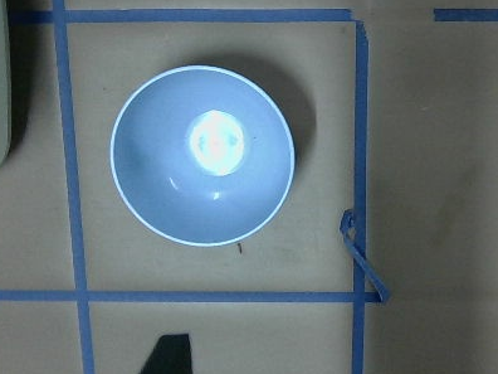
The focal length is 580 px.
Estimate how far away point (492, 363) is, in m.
0.513
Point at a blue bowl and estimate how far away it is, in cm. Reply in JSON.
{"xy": [203, 145], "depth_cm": 47.5}
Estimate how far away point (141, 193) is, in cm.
44.4
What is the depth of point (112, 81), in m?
0.472
